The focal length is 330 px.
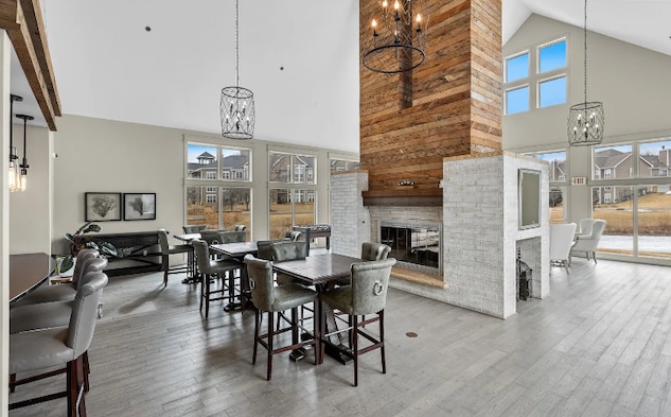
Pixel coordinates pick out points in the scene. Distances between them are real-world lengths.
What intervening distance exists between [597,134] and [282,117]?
6998mm

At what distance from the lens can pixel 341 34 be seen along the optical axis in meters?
6.90

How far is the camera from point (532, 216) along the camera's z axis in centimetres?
469

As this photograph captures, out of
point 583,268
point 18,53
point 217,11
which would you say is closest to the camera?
point 18,53

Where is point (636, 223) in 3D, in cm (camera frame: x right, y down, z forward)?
(706, 35, 770)

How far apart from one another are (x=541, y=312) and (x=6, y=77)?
18.3ft

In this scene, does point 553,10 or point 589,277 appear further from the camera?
point 553,10

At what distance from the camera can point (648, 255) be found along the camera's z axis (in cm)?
749

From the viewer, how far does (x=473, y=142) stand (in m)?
4.65

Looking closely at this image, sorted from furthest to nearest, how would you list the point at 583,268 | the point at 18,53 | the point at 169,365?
the point at 583,268 → the point at 169,365 → the point at 18,53

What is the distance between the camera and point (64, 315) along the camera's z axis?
2.60m

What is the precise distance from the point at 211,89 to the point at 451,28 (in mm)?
4844

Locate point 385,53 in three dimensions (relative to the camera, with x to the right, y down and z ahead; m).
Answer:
(0.90, -2.78, 5.93)

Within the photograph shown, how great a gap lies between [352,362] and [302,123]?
22.7 ft

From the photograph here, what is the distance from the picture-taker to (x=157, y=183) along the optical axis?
7.40 m

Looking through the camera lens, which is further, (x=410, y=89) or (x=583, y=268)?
(x=583, y=268)

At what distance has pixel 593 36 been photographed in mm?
7941

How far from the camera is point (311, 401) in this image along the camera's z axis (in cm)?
246

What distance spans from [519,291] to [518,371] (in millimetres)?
2367

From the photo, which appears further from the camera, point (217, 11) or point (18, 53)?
point (217, 11)

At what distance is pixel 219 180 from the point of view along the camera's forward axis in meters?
8.42

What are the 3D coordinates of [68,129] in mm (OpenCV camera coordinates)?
(-5219, -1532, 6467)

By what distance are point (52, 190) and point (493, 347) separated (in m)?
7.72
